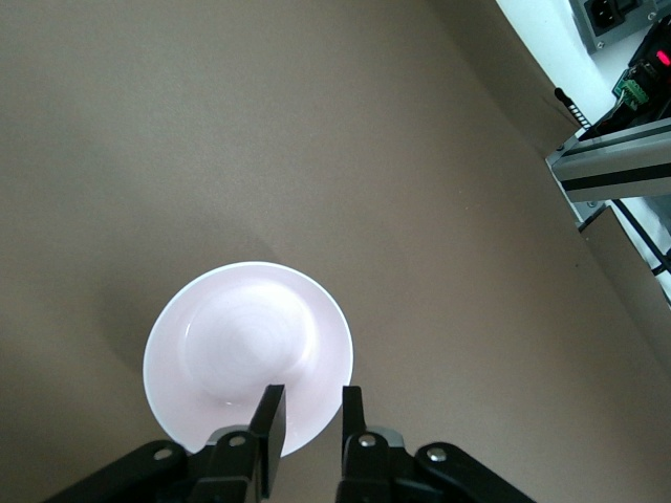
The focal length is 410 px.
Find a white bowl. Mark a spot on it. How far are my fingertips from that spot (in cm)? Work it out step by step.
Where the fingertips would meet: pixel (313, 409), depth ≈ 16.4 cm
White bowl: pixel (253, 325), depth ≈ 27.9 cm
Ahead = object depth - fingertip depth = 27.9 - 16.4 = 11.5 cm
Right of the fingertips ≈ -4.8 cm
Down from the fingertips ≈ -1.5 cm
Distance = √(ahead² + right² + down²) = √(11.5² + (-4.8)² + (-1.5)²) = 12.6 cm
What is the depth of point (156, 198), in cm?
26.8
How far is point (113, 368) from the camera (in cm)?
26.5
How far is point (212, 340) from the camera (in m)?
0.27
